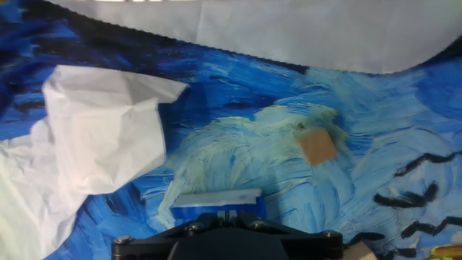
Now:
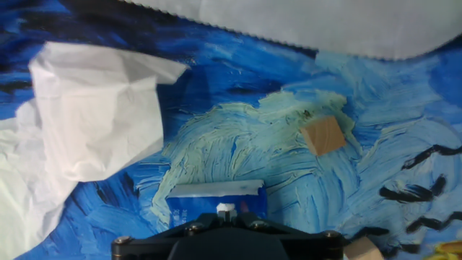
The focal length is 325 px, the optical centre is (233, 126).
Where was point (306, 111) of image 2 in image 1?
[300, 123]
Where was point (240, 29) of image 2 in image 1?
[234, 50]
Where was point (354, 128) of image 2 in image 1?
[347, 139]
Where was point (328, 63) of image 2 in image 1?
[319, 78]
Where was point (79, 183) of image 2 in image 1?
[89, 195]
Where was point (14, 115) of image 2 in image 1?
[28, 133]
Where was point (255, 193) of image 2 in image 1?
[254, 202]
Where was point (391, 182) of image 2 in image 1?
[385, 189]
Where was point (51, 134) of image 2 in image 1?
[63, 151]
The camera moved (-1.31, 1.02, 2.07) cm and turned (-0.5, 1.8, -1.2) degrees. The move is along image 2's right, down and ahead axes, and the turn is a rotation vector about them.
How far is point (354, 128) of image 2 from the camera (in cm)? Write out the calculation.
Same point in image 1: (347, 139)
Lens distortion: small
Corrected for the turn = (347, 139) rotated by (0.5, -1.8, 1.2) degrees = (335, 138)
Disparity in x = 335 - 354 = -19 px
Pixels from centre = 335 - 233 = 102 px
Depth = (focal length * move right - pixels from centre * move ahead) / disparity = (325 * (-1.31) - 102 * 2.07) / (-19) = (-425.75 - 211.14) / (-19) = -636.89 / (-19) = 33.5 cm
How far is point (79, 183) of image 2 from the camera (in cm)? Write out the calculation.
Same point in image 1: (89, 195)
Lens distortion: small
Corrected for the turn = (89, 195) rotated by (0.5, -1.8, 1.2) degrees = (75, 190)
Disparity in y = 190 - 183 = 7 px, too small to triangulate
Depth ~ 32.9 cm
